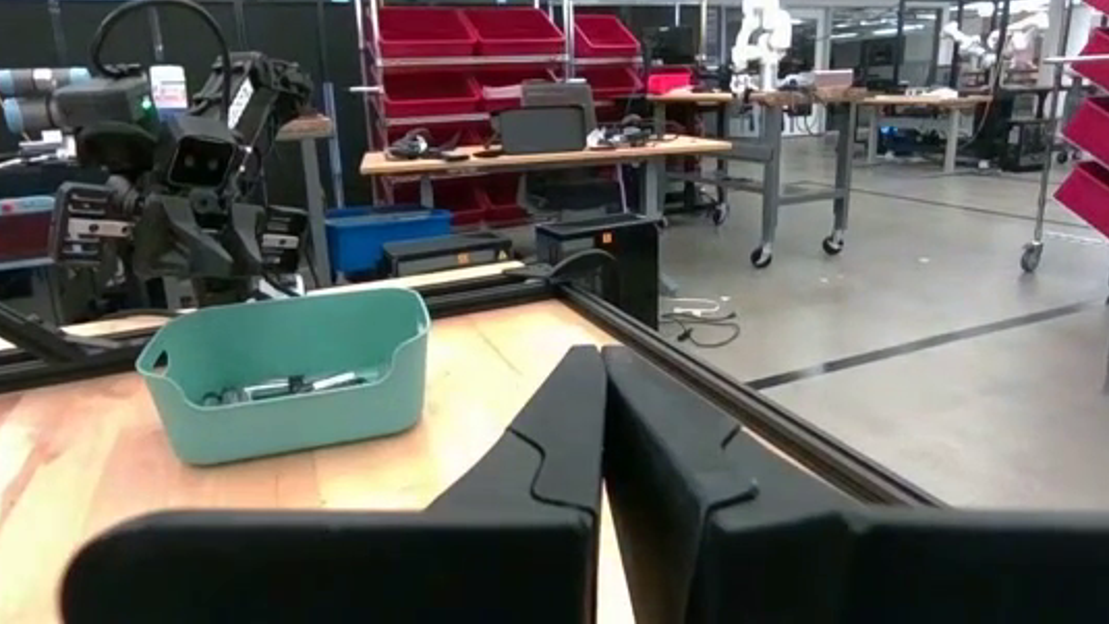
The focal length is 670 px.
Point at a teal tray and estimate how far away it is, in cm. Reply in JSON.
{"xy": [318, 334], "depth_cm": 58.2}
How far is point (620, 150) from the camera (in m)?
3.122
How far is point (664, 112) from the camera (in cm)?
449.2
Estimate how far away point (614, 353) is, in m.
0.105
